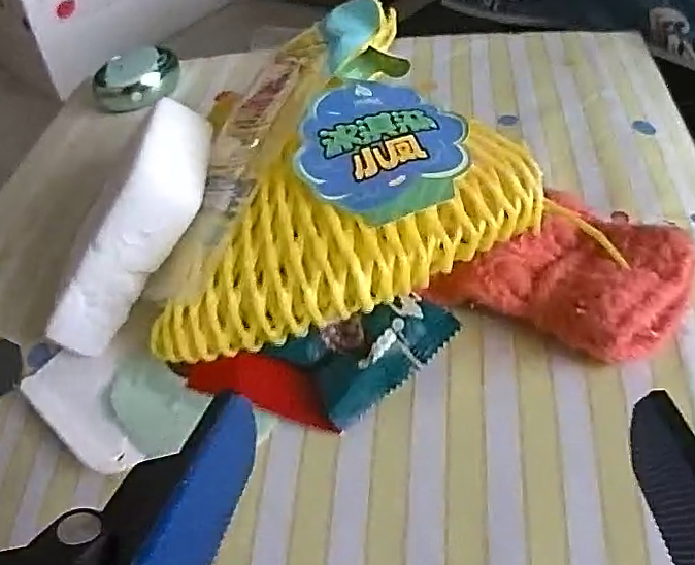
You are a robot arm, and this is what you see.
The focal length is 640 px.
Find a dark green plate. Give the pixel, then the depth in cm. The camera can't see the dark green plate from here.
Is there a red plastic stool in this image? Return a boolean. false
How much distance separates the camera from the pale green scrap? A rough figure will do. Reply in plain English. The camera is 26 cm from the pale green scrap.
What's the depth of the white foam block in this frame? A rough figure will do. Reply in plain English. Roughly 22 cm.
